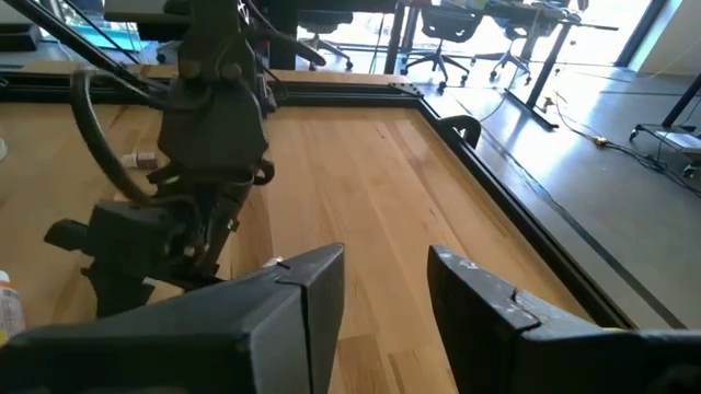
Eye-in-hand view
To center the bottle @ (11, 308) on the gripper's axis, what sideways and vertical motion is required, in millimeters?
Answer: 279 mm left, 121 mm down
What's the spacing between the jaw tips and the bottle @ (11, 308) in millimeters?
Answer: approx. 329 mm
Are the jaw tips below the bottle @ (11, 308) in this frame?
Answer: no
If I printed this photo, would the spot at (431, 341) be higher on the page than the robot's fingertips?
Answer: no
